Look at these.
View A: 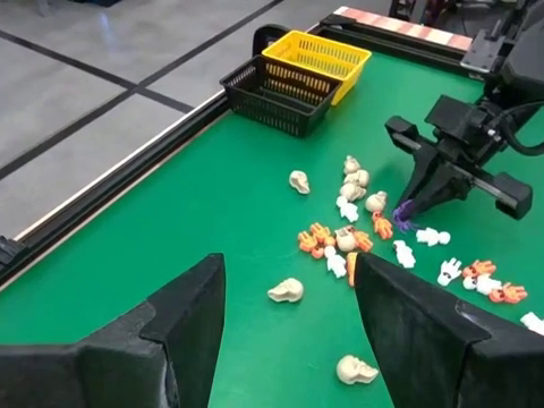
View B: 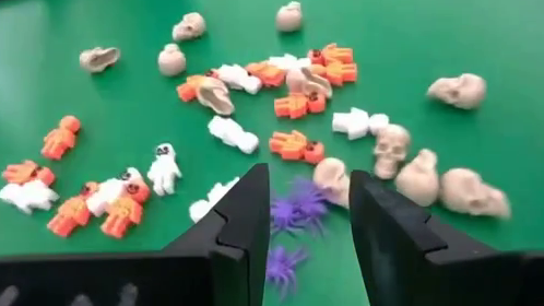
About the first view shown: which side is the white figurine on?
Right.

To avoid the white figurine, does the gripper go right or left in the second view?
Right.

